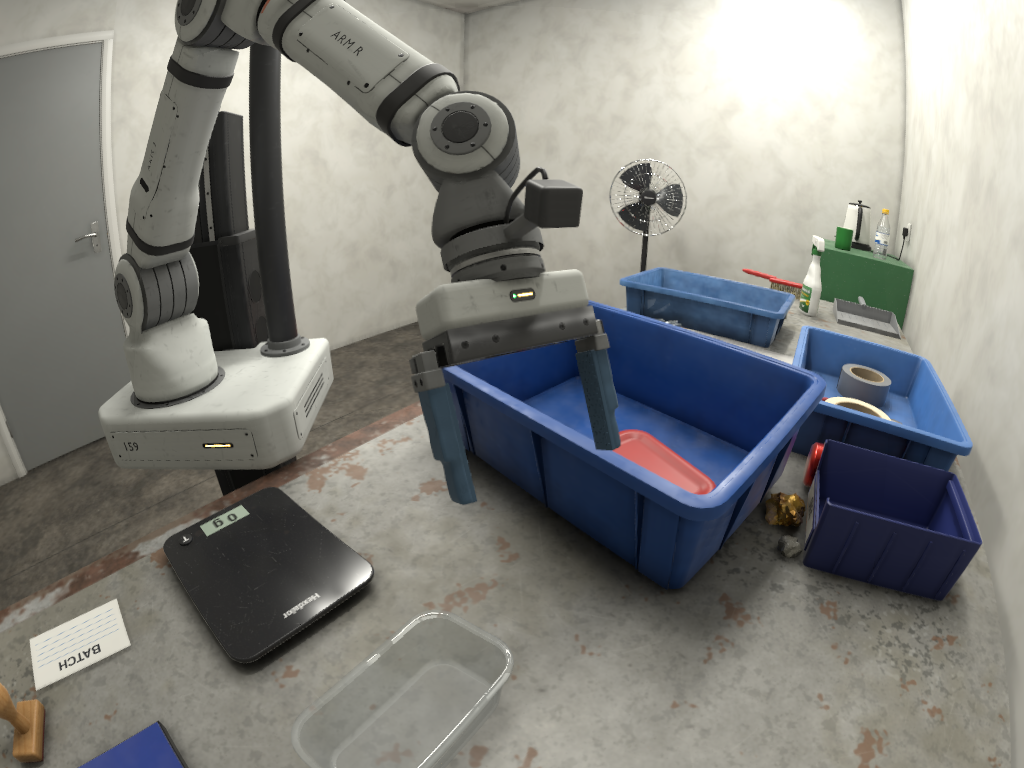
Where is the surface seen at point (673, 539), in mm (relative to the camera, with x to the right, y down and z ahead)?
(141, 135, 388)

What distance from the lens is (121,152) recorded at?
158.4 centimetres

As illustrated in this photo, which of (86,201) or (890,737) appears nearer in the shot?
(890,737)

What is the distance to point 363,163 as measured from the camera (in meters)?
2.788

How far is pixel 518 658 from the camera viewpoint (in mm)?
362

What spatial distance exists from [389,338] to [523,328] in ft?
10.035

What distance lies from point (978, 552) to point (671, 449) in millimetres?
483

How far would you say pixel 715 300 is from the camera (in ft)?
3.642

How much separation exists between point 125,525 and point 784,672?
199.5 centimetres

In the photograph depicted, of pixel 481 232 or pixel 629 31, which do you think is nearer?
pixel 481 232

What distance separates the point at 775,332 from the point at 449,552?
103.3 centimetres

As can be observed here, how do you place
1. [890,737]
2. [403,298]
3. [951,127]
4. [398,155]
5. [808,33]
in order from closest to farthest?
1. [890,737]
2. [951,127]
3. [808,33]
4. [398,155]
5. [403,298]

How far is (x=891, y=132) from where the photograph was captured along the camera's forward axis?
1.723 metres

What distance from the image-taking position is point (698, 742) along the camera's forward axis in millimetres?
276

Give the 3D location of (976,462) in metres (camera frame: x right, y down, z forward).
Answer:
(0.852, 0.144, 0.580)

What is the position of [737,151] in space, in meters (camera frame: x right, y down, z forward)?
(1.282, -1.322, 2.308)

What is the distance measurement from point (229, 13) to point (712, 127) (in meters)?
2.725

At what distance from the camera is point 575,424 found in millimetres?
699

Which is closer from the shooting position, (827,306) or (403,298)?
(827,306)

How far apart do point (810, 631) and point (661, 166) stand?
2.814 meters

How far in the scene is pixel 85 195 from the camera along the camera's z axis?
150.8cm

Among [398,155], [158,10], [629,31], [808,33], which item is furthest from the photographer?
[398,155]

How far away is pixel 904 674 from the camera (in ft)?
0.930
